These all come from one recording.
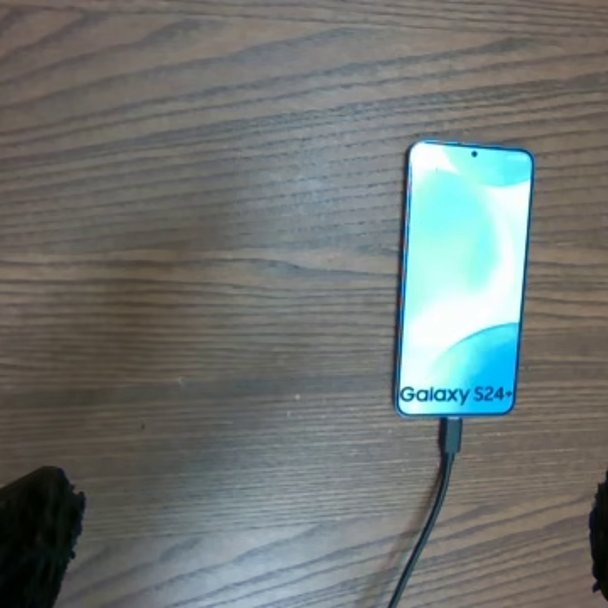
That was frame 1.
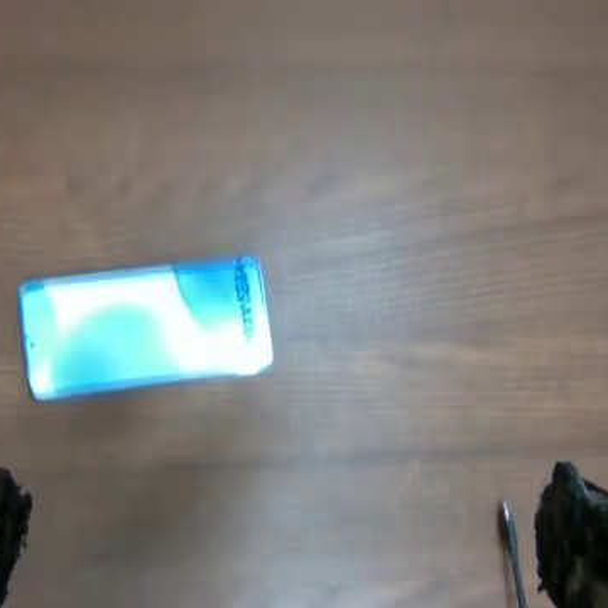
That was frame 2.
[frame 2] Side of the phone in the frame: left.
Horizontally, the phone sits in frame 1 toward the right.
